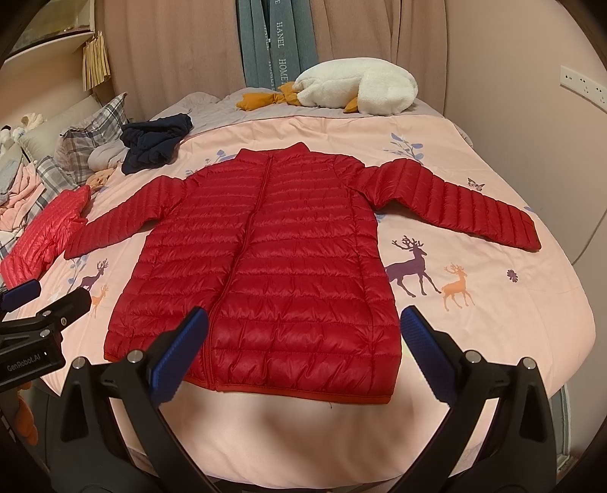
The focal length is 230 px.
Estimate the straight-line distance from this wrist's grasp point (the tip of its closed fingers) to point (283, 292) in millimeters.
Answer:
137

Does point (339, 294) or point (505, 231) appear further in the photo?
point (505, 231)

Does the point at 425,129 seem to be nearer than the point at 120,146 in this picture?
Yes

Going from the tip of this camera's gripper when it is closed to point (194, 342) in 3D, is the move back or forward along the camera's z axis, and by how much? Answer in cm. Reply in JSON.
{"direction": "back", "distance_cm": 3.8}

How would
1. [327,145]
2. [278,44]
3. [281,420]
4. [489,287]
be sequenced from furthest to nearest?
[278,44] > [327,145] > [489,287] > [281,420]

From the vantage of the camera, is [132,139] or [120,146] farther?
[120,146]

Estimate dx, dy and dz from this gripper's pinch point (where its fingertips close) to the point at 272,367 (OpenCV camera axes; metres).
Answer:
(-0.032, 0.083, 0.068)

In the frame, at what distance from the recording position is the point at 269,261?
30.3cm

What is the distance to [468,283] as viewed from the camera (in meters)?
0.269

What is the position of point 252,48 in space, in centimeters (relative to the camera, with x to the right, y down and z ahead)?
(-30.3, -111.2, 98.3)

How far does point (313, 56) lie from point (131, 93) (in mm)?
1257

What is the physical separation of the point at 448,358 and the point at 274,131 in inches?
29.95

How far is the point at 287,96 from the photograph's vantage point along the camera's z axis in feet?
2.767

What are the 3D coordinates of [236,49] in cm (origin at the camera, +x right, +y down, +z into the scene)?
(-40.0, -112.1, 97.8)

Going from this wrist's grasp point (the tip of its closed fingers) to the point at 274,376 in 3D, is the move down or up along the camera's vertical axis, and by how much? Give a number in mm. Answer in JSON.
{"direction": "down", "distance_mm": 91}

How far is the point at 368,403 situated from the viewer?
0.588 ft

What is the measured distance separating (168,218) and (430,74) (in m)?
1.579

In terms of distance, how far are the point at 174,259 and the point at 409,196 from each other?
398 mm

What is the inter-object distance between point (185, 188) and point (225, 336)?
0.396 metres

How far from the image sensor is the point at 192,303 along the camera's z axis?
0.250 m

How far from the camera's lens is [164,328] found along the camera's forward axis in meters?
0.231

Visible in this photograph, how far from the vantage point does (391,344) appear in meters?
0.211

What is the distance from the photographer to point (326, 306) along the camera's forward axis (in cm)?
24.4

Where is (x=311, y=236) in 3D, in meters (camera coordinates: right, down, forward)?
(0.009, -0.006, 0.336)

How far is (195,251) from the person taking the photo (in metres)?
0.332

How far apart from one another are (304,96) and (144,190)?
25.40 inches

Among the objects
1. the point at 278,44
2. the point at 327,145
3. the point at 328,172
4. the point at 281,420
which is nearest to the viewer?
the point at 281,420
